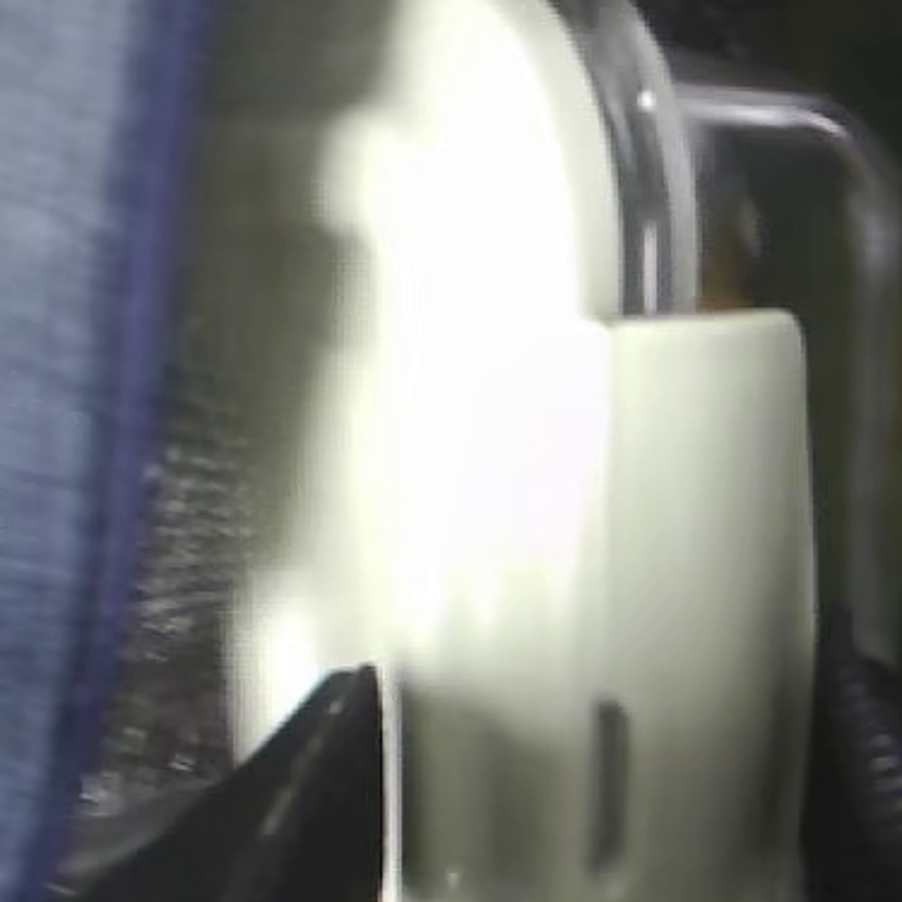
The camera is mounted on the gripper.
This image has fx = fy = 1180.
In the wrist camera view, aligning the jaws with the box at (527, 506) takes a move of 0.006 meters to the left and 0.029 meters up.
